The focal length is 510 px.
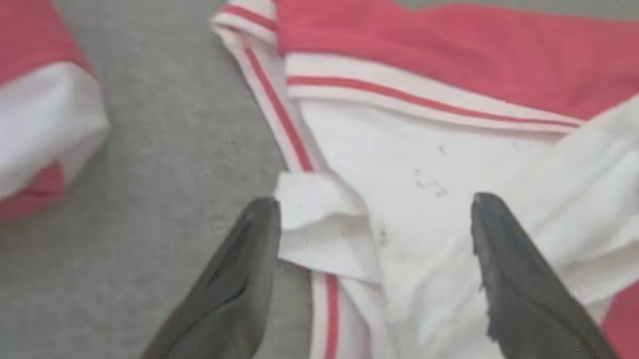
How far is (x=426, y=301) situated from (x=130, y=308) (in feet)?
0.265

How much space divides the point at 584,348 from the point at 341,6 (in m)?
0.149

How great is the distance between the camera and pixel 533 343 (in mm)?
72

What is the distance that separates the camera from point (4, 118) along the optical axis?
13.0cm

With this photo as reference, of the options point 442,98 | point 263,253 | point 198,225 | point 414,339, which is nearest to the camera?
point 263,253

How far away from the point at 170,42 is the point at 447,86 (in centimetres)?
10.1

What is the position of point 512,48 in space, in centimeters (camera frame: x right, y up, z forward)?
(8.0, 5.5, 20.3)

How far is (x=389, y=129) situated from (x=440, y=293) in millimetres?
60

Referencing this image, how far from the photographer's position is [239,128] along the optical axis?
176 millimetres

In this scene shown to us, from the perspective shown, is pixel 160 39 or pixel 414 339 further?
pixel 160 39

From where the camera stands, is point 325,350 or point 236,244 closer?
point 236,244

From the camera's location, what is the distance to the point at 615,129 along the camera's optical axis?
0.171 meters

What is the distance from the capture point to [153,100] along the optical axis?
17.2cm

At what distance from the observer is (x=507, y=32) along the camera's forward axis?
20.7 cm

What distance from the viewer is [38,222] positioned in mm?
147

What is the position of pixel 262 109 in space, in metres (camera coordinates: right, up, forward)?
(-0.020, 0.025, 0.181)

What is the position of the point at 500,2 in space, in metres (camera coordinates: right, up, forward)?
(0.091, 0.089, 0.246)

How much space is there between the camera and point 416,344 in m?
0.137

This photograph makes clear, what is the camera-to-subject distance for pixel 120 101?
0.169 metres

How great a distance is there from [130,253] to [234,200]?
3.3cm

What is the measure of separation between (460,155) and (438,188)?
19 millimetres

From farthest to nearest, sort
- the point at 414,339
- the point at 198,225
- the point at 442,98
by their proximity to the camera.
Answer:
the point at 442,98
the point at 198,225
the point at 414,339
